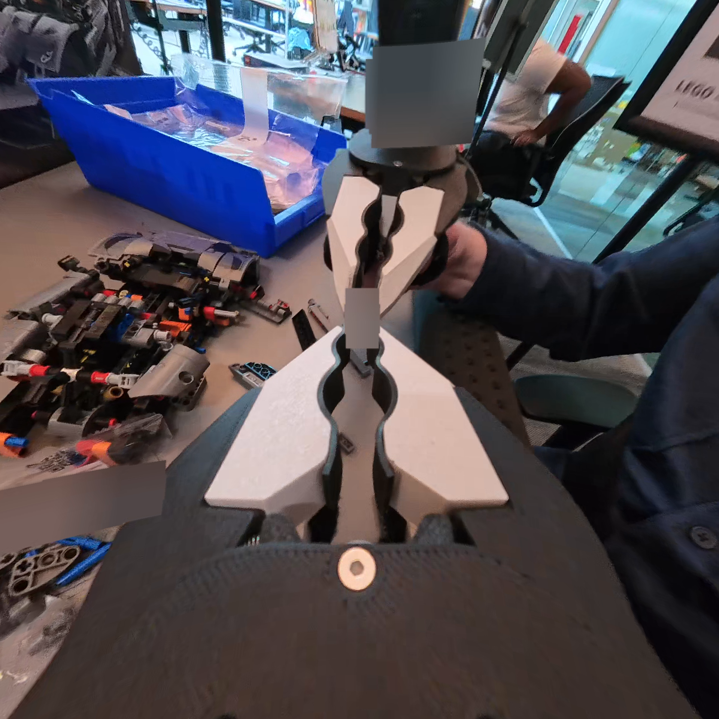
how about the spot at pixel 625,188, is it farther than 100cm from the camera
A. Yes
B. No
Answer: A. Yes
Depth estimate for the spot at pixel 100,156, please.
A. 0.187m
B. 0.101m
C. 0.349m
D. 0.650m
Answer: C. 0.349m
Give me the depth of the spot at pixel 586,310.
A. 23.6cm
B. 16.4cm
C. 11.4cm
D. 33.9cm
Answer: D. 33.9cm
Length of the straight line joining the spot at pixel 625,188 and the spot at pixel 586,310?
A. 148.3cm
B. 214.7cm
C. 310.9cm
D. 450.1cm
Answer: D. 450.1cm
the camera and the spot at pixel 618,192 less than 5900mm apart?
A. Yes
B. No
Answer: A. Yes
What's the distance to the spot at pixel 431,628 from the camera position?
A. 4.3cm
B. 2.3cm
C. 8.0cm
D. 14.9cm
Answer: A. 4.3cm
